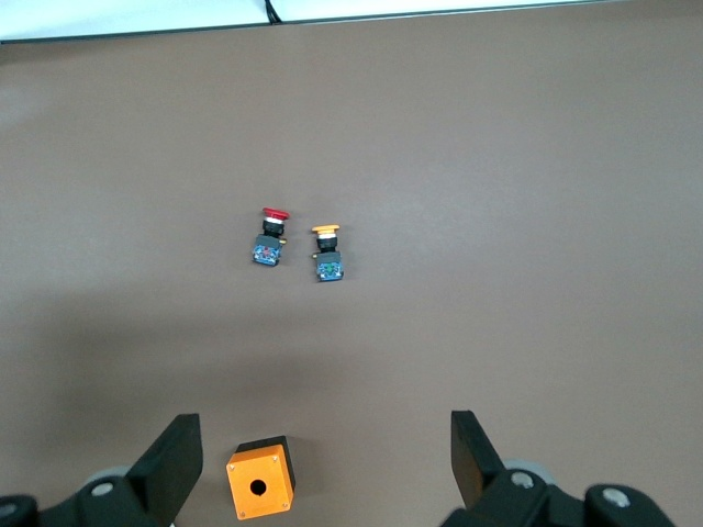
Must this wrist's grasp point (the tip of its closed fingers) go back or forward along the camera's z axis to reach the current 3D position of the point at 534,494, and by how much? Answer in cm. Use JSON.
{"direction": "back", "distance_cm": 6.5}

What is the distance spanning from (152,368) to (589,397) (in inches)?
25.44

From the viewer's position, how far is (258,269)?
2.034 feet

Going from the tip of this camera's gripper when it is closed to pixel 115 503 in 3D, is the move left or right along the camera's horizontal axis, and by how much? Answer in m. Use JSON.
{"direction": "left", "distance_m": 0.045}

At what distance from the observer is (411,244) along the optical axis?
619 millimetres

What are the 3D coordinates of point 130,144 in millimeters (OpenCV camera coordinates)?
(-327, -177, 616)

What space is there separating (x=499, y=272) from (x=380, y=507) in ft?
1.279

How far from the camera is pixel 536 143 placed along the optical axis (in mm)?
615

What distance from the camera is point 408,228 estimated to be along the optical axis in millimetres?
618

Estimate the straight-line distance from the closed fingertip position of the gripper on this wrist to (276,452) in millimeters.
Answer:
461

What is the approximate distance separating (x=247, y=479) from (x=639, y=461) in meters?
0.569

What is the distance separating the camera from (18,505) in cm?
9.7

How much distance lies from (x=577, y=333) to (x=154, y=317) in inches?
24.47

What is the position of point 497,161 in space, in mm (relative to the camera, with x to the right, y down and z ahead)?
(208, -150, 616)

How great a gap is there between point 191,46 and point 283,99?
0.155 meters

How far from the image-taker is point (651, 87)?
612mm

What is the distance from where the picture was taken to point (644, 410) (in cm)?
62.3

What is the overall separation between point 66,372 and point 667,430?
0.893 metres

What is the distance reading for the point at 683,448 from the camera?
625mm

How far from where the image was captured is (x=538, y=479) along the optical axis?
4.14 inches

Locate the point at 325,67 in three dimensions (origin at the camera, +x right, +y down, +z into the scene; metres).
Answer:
(-0.041, -0.287, 0.613)

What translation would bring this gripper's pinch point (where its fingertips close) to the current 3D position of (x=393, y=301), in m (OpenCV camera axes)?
(0.069, -0.007, 0.457)
